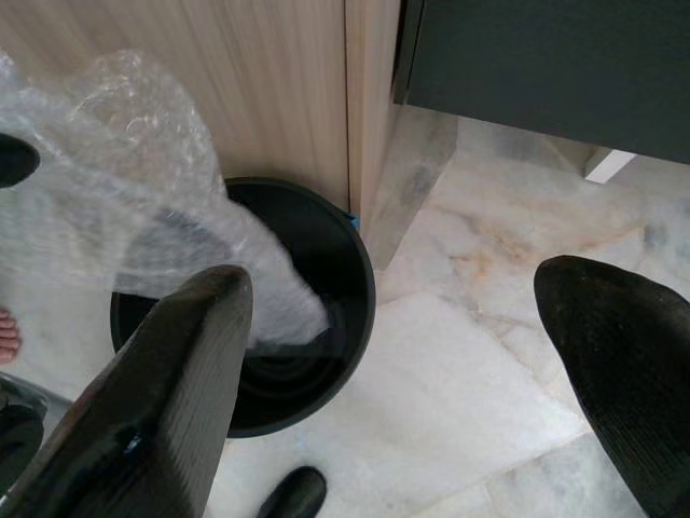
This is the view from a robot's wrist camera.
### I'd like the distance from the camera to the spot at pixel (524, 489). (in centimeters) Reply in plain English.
In this image, the depth of the spot at pixel (524, 489) is roughly 64.4 cm.

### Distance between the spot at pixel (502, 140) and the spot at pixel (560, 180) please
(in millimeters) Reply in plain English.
The real-world distance between the spot at pixel (502, 140) and the spot at pixel (560, 180) is approximately 127 mm.

